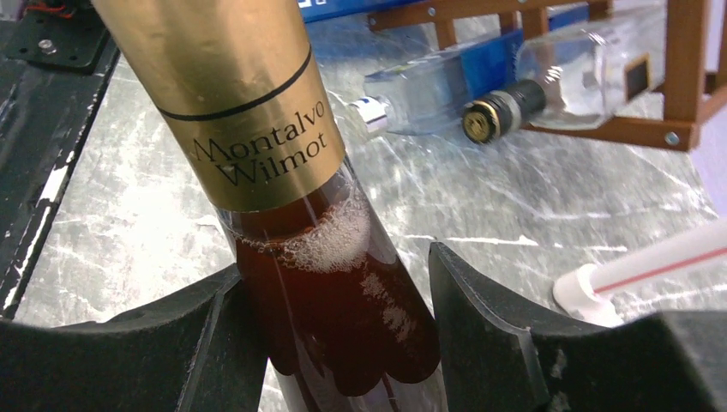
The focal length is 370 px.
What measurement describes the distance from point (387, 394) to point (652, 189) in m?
0.49

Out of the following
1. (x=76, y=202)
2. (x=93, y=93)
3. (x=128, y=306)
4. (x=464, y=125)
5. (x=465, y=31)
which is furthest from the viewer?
(x=465, y=31)

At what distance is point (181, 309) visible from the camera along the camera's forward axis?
3.12 inches

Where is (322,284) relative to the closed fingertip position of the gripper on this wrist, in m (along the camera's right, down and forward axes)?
(-0.006, 0.001, -0.056)

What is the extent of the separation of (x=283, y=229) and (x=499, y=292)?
0.06 m

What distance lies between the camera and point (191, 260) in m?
0.30

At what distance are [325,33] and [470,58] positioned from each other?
20.4cm

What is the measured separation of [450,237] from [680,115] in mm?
197

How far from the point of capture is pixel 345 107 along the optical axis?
0.40 meters

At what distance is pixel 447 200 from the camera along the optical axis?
379 millimetres

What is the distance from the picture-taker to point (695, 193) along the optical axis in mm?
470

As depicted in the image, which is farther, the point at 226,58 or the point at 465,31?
the point at 465,31

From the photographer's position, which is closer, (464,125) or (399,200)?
(464,125)

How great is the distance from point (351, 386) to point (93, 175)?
316mm

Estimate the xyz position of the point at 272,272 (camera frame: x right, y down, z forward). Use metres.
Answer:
(-0.025, 0.017, 0.093)

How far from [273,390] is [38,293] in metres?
0.18

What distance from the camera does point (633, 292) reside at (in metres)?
0.38

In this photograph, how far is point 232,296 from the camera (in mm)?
95

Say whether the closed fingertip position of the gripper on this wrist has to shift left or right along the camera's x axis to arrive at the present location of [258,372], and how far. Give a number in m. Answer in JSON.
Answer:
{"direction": "left", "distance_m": 0.029}

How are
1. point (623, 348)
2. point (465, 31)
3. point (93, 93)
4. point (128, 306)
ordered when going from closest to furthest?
point (623, 348) → point (128, 306) → point (93, 93) → point (465, 31)

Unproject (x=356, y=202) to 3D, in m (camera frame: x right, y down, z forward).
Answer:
(-0.004, -0.001, 0.096)

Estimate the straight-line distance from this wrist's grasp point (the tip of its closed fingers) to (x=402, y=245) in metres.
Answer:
0.20

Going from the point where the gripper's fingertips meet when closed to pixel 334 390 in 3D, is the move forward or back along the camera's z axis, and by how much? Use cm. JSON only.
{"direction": "back", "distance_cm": 4.4}

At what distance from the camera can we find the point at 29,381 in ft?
0.14

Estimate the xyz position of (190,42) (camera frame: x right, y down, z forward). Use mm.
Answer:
(-31, -28, 64)

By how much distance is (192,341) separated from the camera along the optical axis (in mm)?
75

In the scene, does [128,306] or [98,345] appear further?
[128,306]
